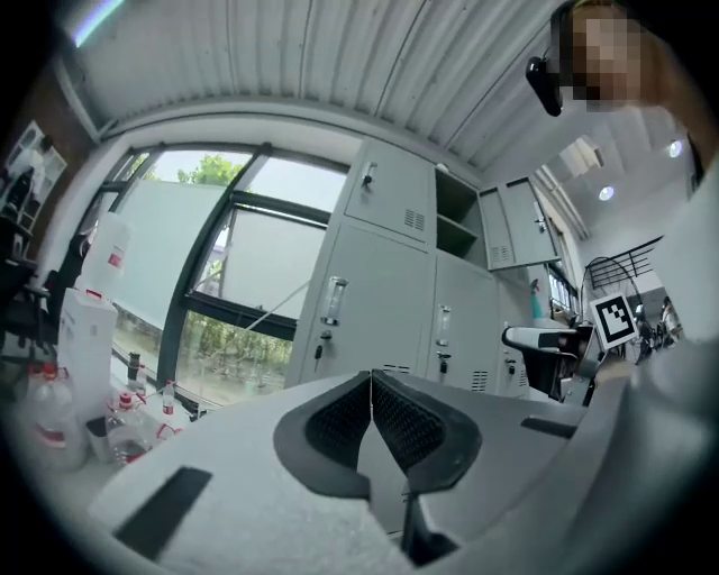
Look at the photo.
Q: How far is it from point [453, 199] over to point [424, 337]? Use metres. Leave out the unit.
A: 0.710
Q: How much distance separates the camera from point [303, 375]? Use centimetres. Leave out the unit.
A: 31.4
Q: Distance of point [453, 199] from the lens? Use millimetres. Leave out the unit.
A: 728
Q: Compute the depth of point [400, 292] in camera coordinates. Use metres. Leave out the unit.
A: 0.417
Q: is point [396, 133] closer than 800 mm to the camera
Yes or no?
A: no
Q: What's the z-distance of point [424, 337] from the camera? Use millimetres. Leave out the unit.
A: 404
